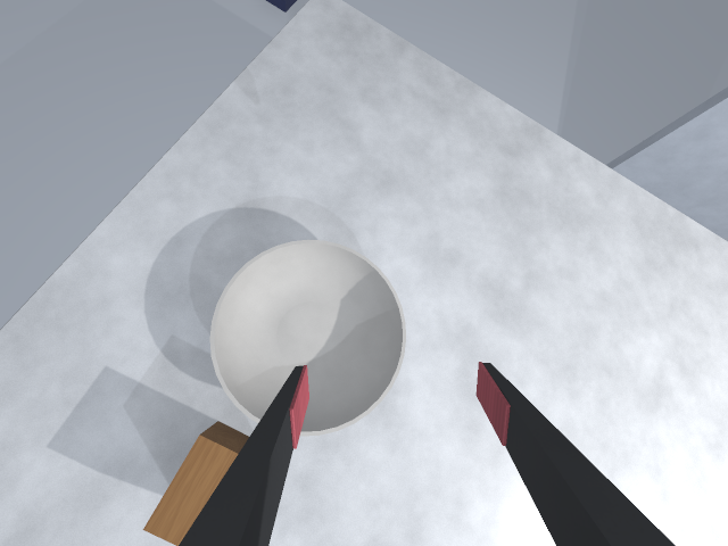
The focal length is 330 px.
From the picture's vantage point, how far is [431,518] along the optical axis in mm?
289

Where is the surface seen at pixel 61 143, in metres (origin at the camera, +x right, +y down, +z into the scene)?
(-1.014, -0.433, 1.122)

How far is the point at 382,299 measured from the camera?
0.990 ft

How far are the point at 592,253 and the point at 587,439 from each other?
206 millimetres

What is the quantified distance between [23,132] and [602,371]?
1.67 meters

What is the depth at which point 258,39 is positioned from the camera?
138.8 centimetres

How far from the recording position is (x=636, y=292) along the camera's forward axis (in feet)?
1.29

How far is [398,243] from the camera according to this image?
13.78 inches

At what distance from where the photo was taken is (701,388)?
0.38 meters

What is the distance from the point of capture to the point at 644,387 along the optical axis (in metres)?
0.36

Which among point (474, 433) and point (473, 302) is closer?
point (474, 433)

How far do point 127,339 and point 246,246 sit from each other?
0.12m

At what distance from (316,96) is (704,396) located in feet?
1.81

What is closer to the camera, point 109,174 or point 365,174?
point 365,174

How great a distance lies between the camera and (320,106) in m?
0.38

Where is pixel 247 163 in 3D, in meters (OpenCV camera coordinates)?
(-0.119, -0.112, 0.340)
